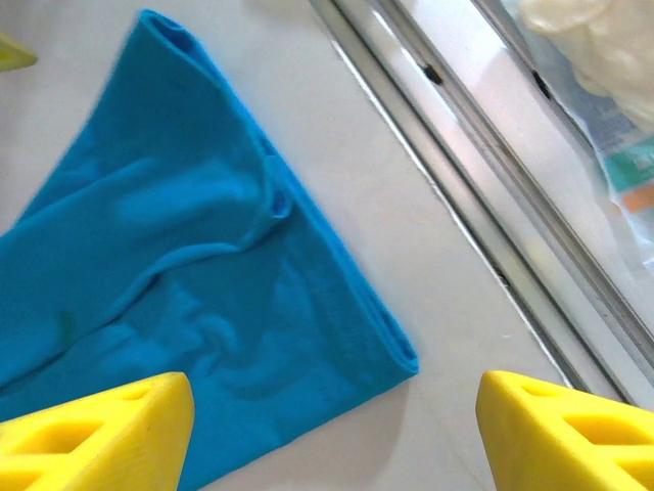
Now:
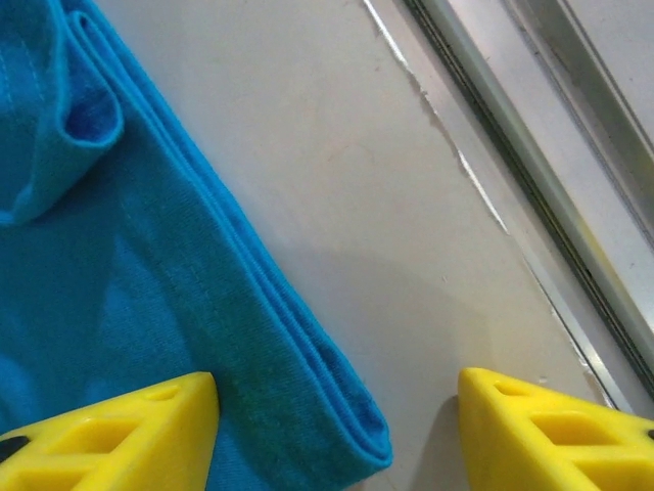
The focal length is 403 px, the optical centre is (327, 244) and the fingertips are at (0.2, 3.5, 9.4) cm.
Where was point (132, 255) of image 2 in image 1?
[289, 266]
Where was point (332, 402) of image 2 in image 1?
[385, 337]
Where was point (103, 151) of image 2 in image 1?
[283, 219]
